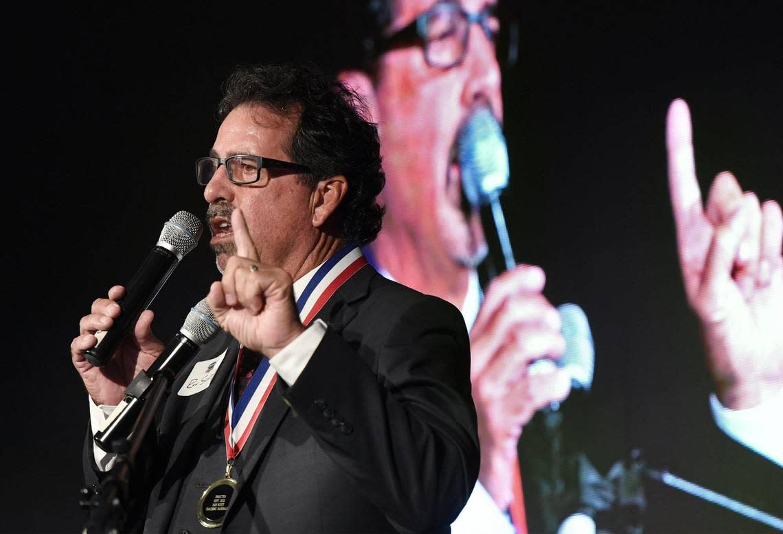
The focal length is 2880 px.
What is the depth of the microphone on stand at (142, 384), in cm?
362.1
